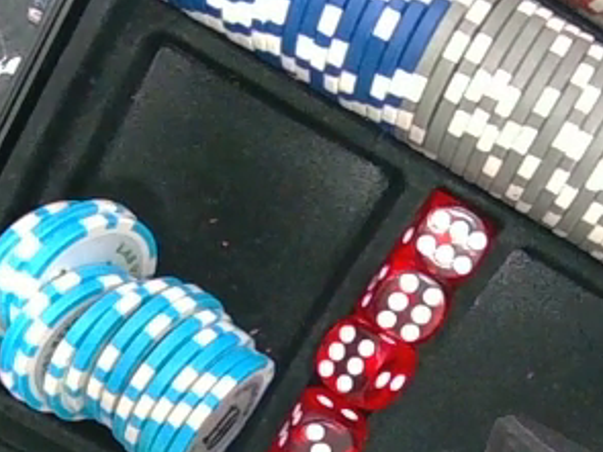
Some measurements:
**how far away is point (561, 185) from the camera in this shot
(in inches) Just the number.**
7.6

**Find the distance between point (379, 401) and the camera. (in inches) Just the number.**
8.5

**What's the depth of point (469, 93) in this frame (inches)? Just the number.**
7.4

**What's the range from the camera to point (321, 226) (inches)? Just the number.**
8.9

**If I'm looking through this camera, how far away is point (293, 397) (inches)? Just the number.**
8.7

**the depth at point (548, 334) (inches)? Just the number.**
9.2

